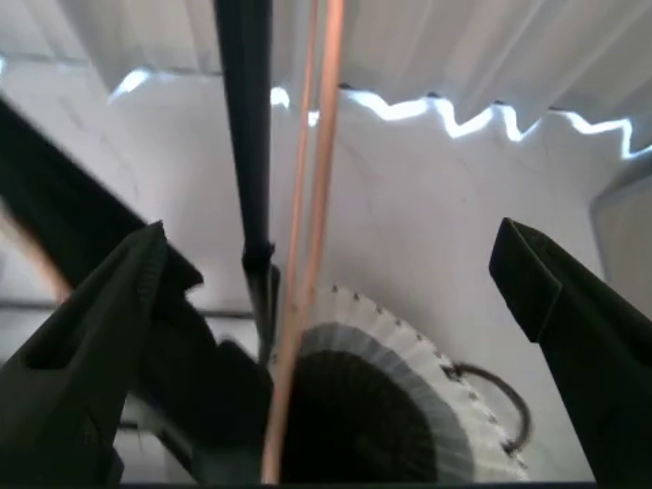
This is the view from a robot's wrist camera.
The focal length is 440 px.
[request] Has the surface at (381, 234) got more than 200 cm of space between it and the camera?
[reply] No.
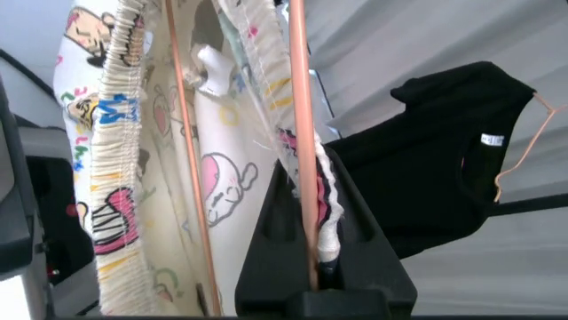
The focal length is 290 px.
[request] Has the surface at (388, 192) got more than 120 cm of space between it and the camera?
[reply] No.
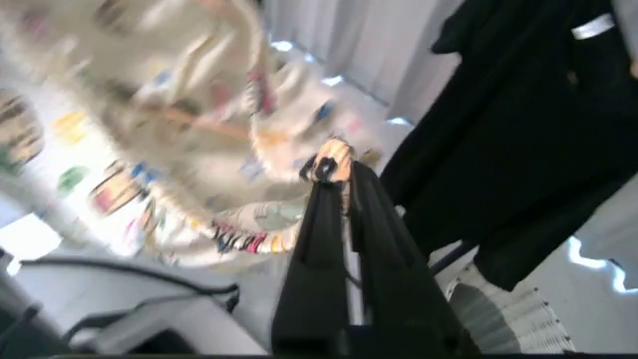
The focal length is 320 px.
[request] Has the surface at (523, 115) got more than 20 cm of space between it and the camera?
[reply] Yes.
